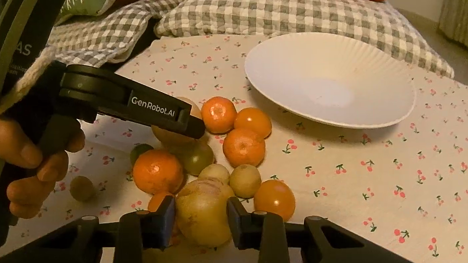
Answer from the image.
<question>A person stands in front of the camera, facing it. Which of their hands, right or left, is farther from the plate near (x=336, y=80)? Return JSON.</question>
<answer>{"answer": "right"}</answer>
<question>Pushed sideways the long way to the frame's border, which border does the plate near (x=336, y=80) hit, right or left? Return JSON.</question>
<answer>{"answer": "left"}</answer>
